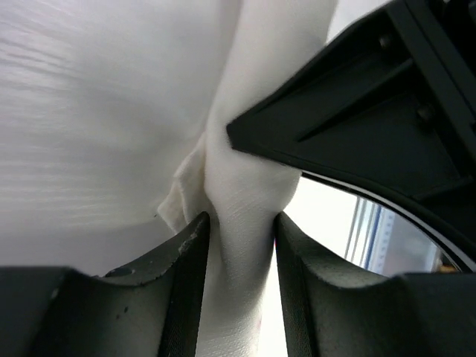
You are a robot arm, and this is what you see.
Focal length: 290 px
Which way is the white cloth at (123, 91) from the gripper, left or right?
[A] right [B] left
[B]

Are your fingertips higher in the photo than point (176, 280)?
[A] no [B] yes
[B]

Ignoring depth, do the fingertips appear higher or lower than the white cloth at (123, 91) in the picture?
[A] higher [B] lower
[B]

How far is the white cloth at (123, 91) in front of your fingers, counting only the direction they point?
1.3 centimetres

